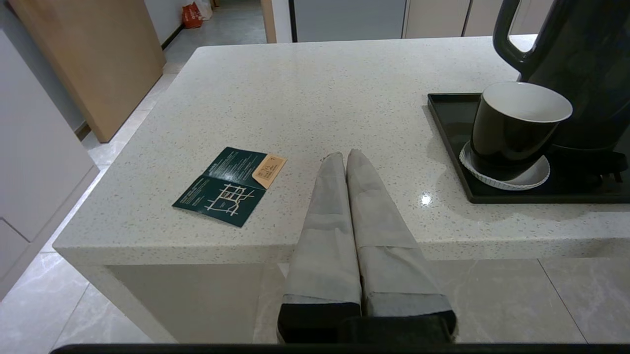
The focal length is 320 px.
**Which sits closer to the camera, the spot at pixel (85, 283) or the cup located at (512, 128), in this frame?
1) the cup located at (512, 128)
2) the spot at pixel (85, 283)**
1

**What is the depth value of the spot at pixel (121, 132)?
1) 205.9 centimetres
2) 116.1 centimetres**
1

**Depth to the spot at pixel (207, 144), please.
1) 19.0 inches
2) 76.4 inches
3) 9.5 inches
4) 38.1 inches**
1

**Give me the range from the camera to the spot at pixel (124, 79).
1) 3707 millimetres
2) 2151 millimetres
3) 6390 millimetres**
2

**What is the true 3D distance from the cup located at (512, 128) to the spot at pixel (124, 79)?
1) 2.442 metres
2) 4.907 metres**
1

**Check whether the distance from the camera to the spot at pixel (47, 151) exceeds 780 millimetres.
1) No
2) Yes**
2

